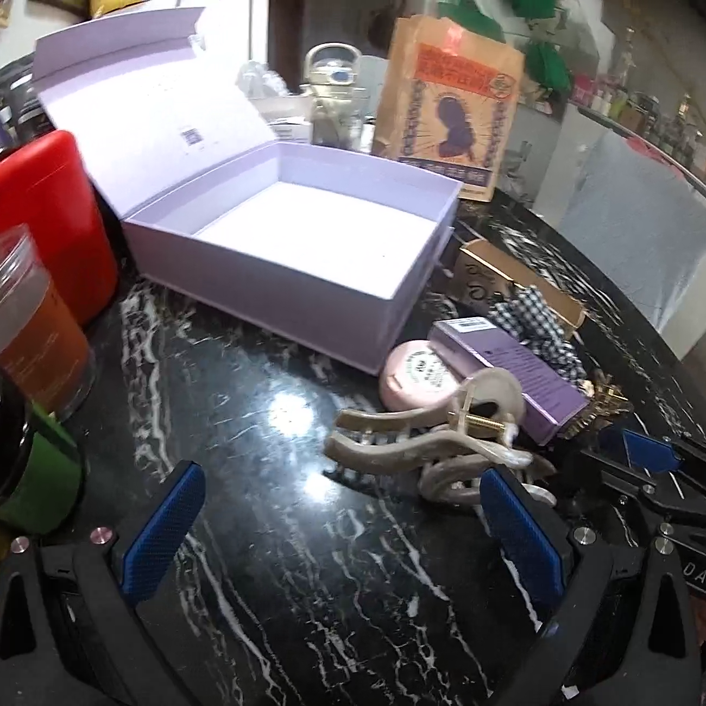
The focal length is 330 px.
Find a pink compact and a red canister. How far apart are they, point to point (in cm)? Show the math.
Pink compact: at (415, 378), depth ≈ 17.6 cm
Red canister: at (76, 251), depth ≈ 17.5 cm
Offset in the image plane ≈ 24.8 cm
Depth offset = 17.6 - 17.5 = 0.1 cm
Total distance = sqrt(offset in the image plane^2 + depth offset^2) = sqrt(24.8^2 + 0.1^2) = 24.8 cm
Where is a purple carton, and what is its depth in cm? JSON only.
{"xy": [472, 344], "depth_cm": 16.9}
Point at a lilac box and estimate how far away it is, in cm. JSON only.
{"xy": [321, 246], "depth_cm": 28.0}
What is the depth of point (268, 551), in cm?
13.8
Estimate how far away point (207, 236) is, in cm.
28.3
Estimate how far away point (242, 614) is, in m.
0.117
